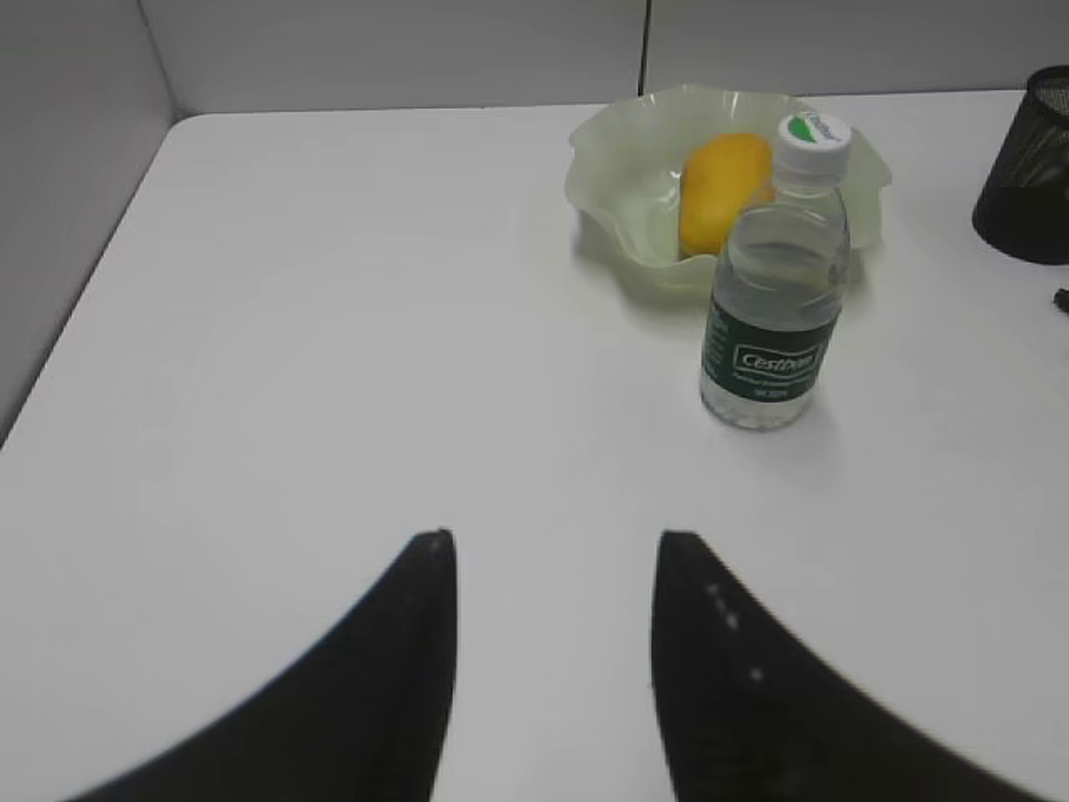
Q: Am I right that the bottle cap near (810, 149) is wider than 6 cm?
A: no
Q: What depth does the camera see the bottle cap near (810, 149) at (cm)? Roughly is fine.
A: Maybe 34 cm.
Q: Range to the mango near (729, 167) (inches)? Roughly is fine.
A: Roughly 21 in.
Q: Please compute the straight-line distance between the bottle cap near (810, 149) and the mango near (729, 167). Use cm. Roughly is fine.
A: Best guess: 20 cm.
